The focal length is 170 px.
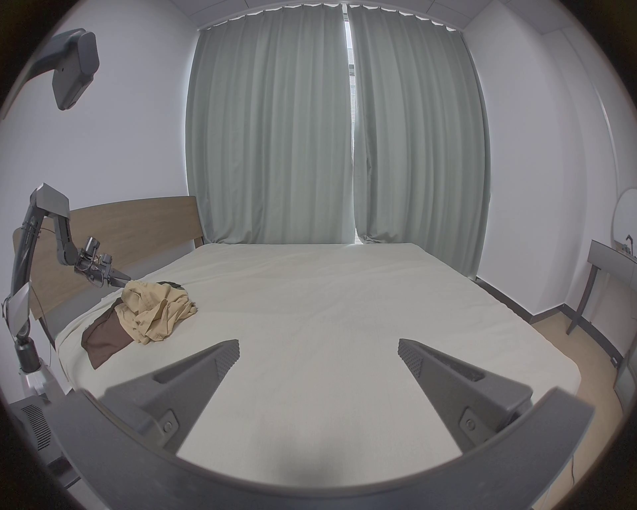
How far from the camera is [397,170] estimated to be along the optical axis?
3.986ft

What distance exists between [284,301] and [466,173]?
69.88 inches

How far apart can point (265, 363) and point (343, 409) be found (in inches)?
8.40

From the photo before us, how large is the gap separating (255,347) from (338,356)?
22.4cm

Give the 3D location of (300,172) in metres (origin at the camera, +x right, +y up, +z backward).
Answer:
(-0.148, 0.666, -1.292)

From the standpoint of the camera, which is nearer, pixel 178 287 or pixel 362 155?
pixel 178 287

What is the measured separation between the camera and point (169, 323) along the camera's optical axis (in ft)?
1.402

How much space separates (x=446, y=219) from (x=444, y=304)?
1125mm

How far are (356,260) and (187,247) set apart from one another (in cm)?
142.7

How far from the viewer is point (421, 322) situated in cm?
48.4

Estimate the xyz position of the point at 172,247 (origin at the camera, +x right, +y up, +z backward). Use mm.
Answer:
(-1145, 64, -1101)

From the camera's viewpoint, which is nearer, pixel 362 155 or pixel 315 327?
pixel 315 327

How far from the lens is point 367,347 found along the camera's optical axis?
413mm

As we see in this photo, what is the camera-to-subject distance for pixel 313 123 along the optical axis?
116.1 cm

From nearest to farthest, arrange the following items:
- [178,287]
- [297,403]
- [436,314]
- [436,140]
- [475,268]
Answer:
[297,403] < [436,314] < [178,287] < [436,140] < [475,268]

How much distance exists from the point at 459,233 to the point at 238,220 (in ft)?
6.712

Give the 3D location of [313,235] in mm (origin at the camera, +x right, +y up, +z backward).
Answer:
(-42, 170, -1478)

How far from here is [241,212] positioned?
142.1cm

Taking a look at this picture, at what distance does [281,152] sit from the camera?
4.076 ft

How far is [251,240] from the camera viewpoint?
58.95 inches

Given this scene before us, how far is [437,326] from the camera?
451 millimetres

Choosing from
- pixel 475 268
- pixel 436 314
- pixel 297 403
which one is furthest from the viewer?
pixel 475 268
